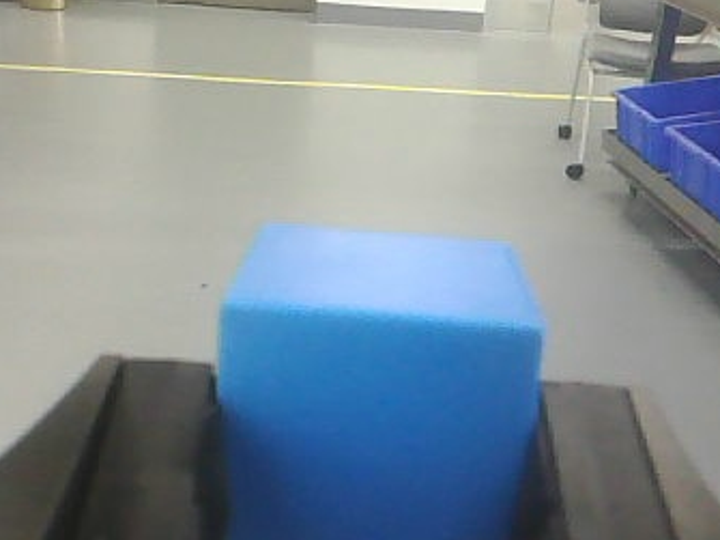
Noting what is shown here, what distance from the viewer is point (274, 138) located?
364.1cm

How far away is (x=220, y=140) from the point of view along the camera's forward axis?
3.572 meters

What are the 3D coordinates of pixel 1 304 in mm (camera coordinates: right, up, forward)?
(-801, -75, 2381)

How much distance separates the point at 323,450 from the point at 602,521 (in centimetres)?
2.9

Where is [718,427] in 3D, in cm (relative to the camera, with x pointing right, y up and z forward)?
(70.3, -30.6, 212.1)

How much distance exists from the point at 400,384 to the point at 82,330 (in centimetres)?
227.7

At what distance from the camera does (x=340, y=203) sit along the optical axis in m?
3.122

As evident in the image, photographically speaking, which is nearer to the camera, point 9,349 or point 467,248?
point 467,248

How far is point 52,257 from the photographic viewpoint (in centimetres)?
262.4

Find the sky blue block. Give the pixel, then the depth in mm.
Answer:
(375, 407), 105 mm

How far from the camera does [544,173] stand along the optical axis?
11.539ft

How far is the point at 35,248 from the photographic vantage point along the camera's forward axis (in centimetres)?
267.4

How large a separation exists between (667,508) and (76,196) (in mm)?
3044

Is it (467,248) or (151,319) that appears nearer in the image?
(467,248)

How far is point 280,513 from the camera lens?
0.111 m

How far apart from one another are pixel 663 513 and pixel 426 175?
10.944 feet

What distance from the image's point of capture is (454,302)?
106mm

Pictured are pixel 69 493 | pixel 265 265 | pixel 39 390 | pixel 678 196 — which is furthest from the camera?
pixel 678 196
